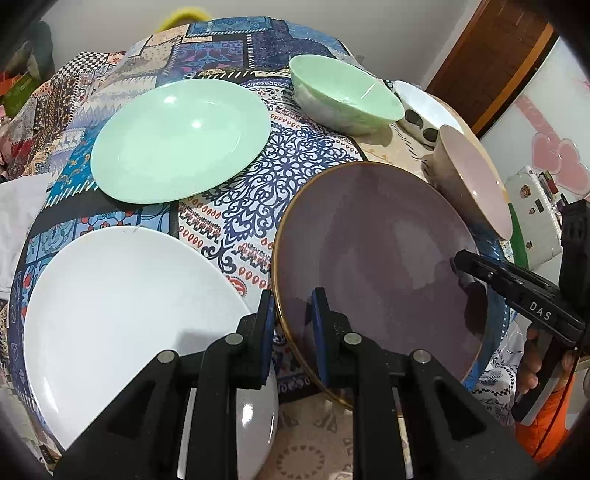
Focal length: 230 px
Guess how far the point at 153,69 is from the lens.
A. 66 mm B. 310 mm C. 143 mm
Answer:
B. 310 mm
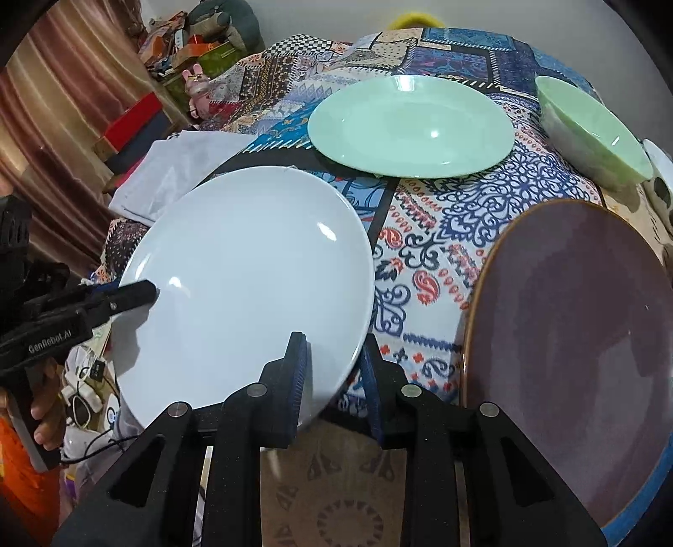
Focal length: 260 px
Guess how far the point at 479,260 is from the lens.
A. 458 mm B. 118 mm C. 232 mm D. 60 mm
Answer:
B. 118 mm
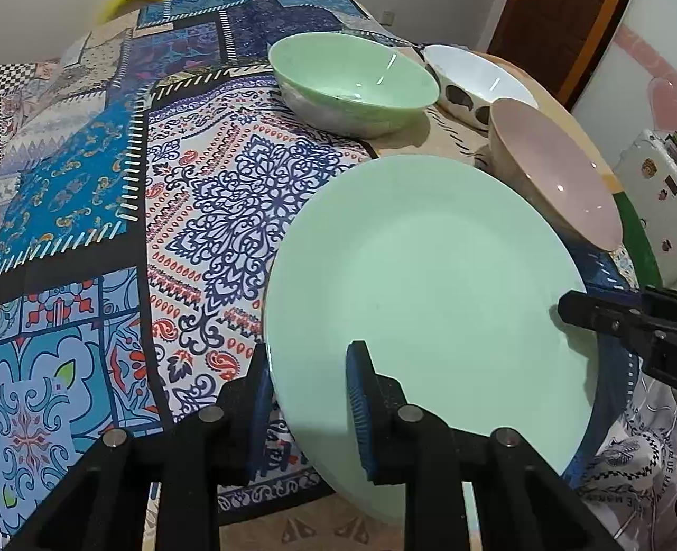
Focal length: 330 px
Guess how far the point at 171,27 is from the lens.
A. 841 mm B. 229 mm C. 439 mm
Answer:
C. 439 mm
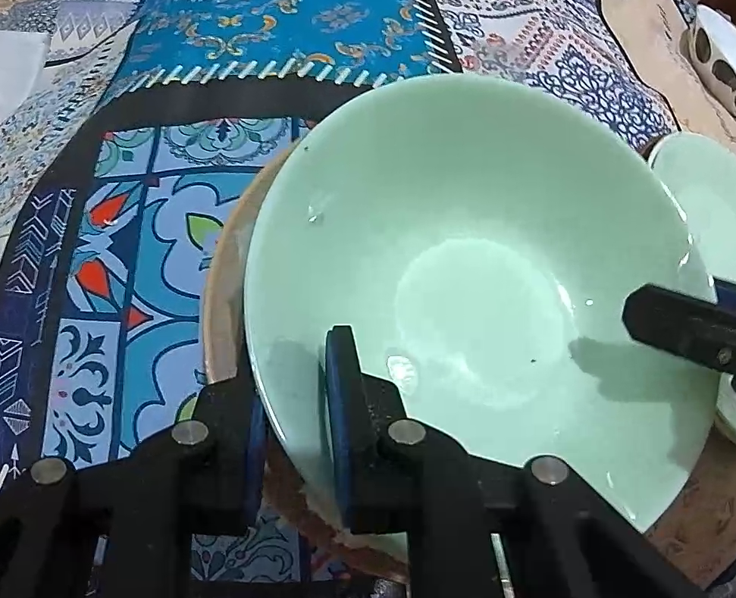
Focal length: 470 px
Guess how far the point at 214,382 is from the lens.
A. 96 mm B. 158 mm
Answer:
A. 96 mm
